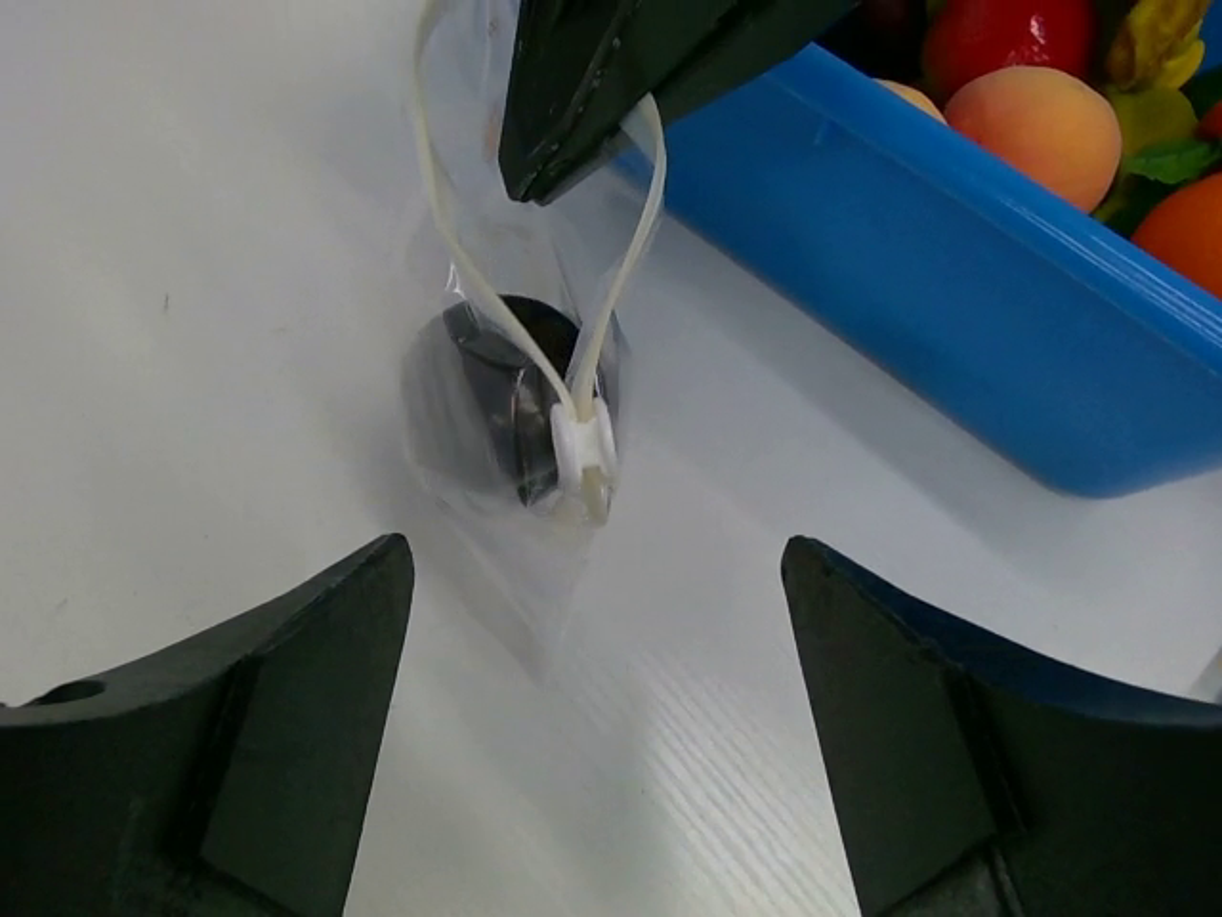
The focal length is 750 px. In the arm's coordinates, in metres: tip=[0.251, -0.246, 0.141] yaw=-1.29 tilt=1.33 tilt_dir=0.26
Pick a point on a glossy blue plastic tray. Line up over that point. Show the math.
Glossy blue plastic tray: pixel (1045, 333)
Going straight down, the gripper lands at: (579, 680)
Error right in the picture ≈ 0.148 m
Error up in the picture ≈ 0.100 m
Picture right, in the arm's axes = (cos(yaw), sin(yaw)) = (cos(-1.29), sin(-1.29)) = (0.277, -0.961)
Picture up, in the arm's axes = (-sin(yaw), cos(yaw)) = (0.961, 0.277)
Move = error right * picture right + error up * picture up = 0.148 * (0.277, -0.961) + 0.100 * (0.961, 0.277) = (0.137, -0.115) m
New position = tip + move = (0.251, -0.246) + (0.137, -0.115) = (0.388, -0.361) m
Distance to move = sqrt(0.137^2 + (-0.115)^2) = 0.179 m
Lined up to begin with (within 0.02 m)? 0.179 >= 0.02, so no
